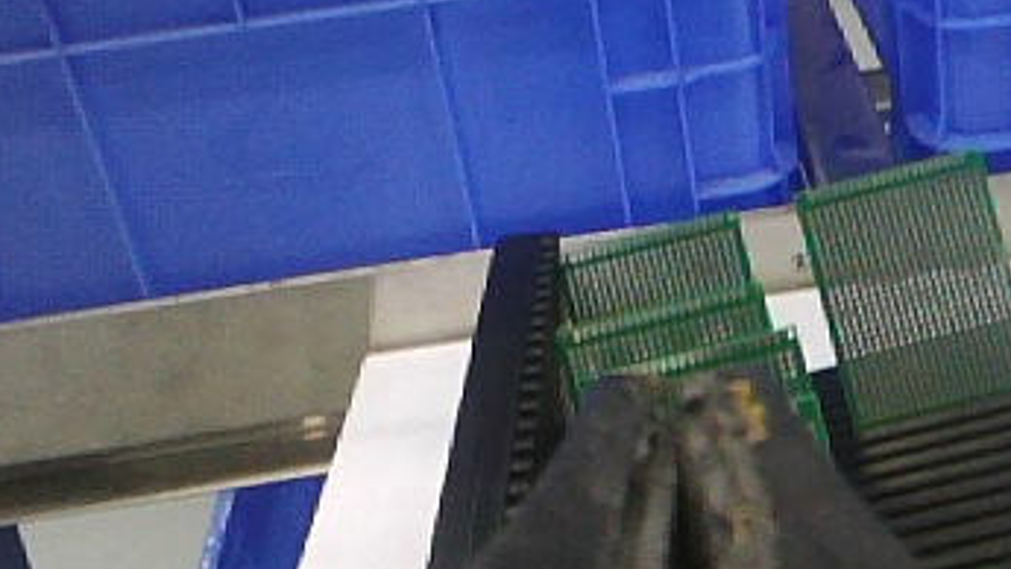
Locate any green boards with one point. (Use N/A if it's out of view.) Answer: (x=924, y=291)
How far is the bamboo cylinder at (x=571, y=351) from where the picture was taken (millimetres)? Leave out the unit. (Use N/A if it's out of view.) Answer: N/A
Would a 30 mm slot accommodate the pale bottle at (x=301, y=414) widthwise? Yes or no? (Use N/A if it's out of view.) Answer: N/A
